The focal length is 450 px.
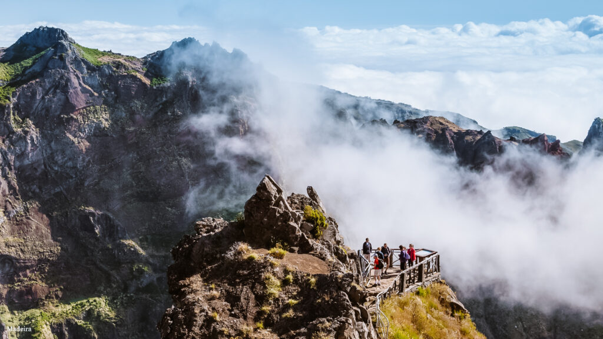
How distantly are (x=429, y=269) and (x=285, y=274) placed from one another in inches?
626

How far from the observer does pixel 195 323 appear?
49.3 ft

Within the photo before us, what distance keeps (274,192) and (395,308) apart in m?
8.56

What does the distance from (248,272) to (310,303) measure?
311cm

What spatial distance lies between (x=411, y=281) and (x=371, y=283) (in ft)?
10.4

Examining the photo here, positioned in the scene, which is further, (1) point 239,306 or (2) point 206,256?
(2) point 206,256

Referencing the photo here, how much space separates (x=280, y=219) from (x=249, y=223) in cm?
145

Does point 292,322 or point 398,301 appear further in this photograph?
point 398,301

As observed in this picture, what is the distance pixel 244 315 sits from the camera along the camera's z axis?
52.1ft

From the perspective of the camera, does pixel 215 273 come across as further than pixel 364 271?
No

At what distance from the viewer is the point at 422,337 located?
21641 mm

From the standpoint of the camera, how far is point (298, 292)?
54.2 ft

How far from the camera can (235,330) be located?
1515 cm

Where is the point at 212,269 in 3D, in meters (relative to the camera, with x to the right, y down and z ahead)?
(-3.73, 4.19, 18.98)

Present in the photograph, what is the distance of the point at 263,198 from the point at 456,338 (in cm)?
1234

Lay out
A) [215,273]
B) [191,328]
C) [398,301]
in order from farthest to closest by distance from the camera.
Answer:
[398,301] → [215,273] → [191,328]

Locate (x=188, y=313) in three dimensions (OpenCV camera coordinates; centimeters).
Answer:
(-387, 494, 1552)

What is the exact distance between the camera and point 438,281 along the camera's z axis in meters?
30.7

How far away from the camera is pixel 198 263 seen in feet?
66.0

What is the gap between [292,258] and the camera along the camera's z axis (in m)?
19.2

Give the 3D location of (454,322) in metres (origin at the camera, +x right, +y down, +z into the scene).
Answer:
(8.55, 8.58, 25.44)

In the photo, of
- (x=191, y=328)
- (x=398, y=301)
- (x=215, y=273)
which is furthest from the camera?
(x=398, y=301)

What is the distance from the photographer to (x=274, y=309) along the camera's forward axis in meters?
16.0
